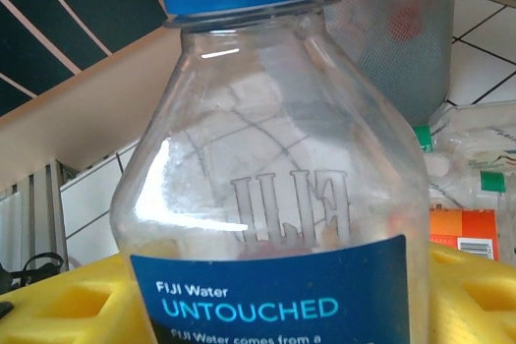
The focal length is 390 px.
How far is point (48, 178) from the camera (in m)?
0.620
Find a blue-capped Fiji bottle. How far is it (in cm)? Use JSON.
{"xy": [271, 202], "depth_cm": 6.1}
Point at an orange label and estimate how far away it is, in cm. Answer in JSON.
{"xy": [468, 231], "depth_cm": 29.9}
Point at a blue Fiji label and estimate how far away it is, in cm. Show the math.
Location: (341, 300)
Endpoints: (145, 303), (407, 292)
Apparent size = √((407 − 145)² + (303 − 292)²) = 262 px
True size ≈ 4.3 cm
Depth = focal length × true size / apparent size = 390 × 4.3 / 262 = 6.4 cm
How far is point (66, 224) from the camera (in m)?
0.534
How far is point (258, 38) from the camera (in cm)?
7.1
